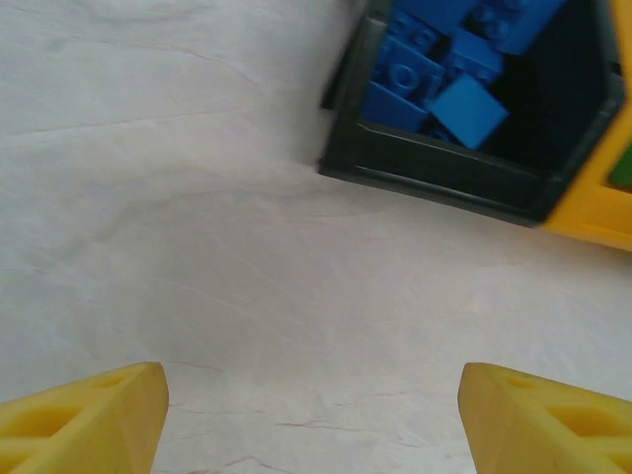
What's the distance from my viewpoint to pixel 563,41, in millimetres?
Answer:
196
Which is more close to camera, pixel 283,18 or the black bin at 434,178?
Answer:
black bin at 434,178
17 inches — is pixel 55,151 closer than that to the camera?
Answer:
yes
